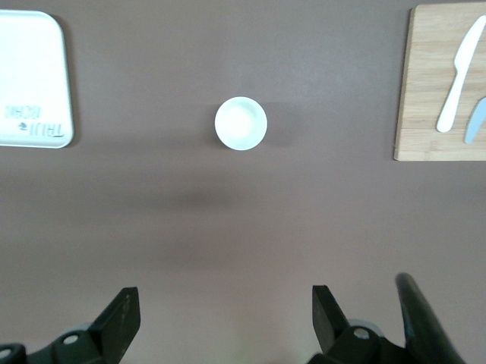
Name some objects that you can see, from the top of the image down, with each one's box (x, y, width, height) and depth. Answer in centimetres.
wooden cutting board: [395, 2, 91, 159], 44.4 cm
white tray: [0, 10, 74, 138], 51.7 cm
white plastic knife: [437, 15, 49, 118], 45.0 cm
white bowl: [215, 96, 52, 54], 43.4 cm

